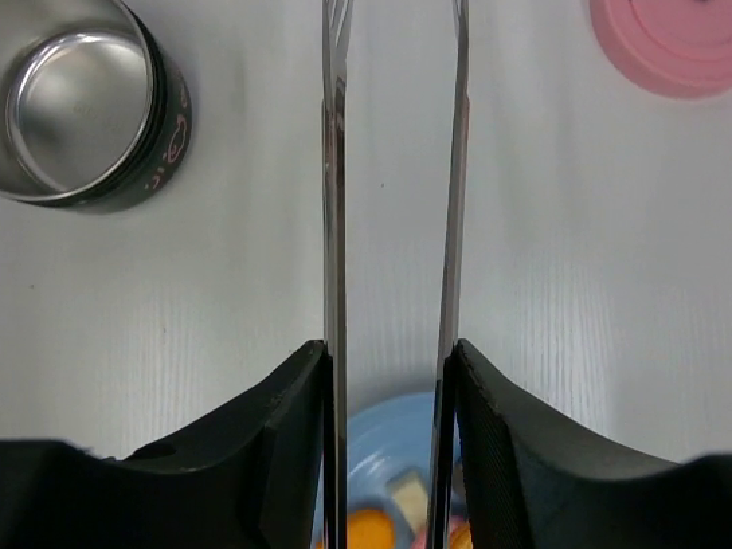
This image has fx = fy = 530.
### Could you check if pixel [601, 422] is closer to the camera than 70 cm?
yes

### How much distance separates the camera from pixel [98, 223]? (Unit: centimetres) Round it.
33 cm

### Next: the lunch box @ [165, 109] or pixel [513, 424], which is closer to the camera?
pixel [513, 424]

